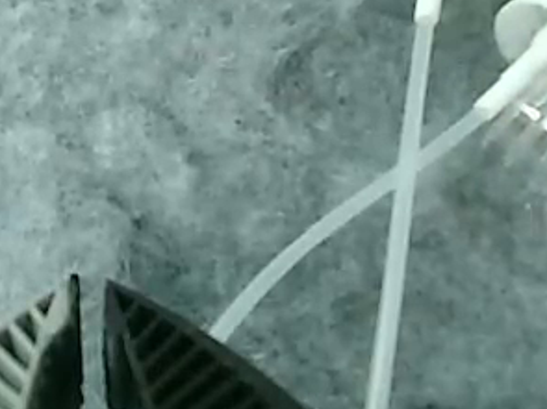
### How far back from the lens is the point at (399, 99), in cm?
15.4 centimeters

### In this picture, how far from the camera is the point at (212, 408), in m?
0.102 meters

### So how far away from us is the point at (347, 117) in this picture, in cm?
15.2 centimeters

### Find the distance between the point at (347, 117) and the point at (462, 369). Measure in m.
0.047 meters

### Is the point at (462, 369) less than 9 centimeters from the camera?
no

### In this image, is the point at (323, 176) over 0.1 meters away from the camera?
yes

